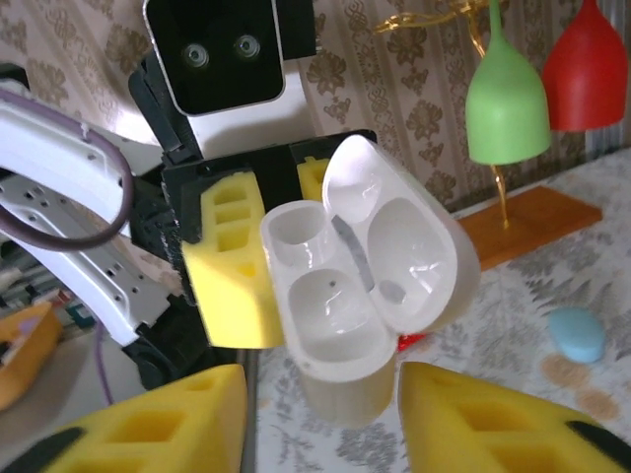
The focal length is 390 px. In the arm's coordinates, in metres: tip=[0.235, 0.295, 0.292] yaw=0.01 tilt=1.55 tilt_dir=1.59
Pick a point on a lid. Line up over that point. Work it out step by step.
Lid: at (386, 217)
Where the gripper would land: (323, 382)
Error right in the picture ≈ 0.025 m
Error up in the picture ≈ 0.005 m
Picture right, in the arm's axes = (cos(yaw), sin(yaw)) = (cos(0.01), sin(0.01)) = (1.000, 0.010)
Picture up, in the arm's axes = (-sin(yaw), cos(yaw)) = (-0.010, 1.000)
Move = error right × picture right + error up × picture up = 0.025 × (1.000, 0.010) + 0.005 × (-0.010, 1.000) = (0.025, 0.005) m
New position = tip + move = (0.235, 0.295) + (0.025, 0.005) = (0.260, 0.300) m
Length of the move = √(0.025² + 0.005²) = 0.025 m
Lined up before the move (within 0.02 m)? 0.025 ≥ 0.02, so no
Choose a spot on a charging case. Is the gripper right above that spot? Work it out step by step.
Charging case: at (373, 265)
Where the gripper would land: (323, 382)
Error right in the picture ≈ 0.019 m
Error up in the picture ≈ 0.000 m
Picture right, in the arm's axes = (cos(yaw), sin(yaw)) = (cos(0.01), sin(0.01)) = (1.000, 0.010)
Picture up, in the arm's axes = (-sin(yaw), cos(yaw)) = (-0.010, 1.000)
Move = error right × picture right + error up × picture up = 0.019 × (1.000, 0.010) + 0.000 × (-0.010, 1.000) = (0.019, 0.000) m
New position = tip + move = (0.235, 0.295) + (0.019, 0.000) = (0.254, 0.295) m
Length of the move = √(0.019² + 0.000²) = 0.019 m
Lined up (within 0.02 m)? 0.019 < 0.02, so yes
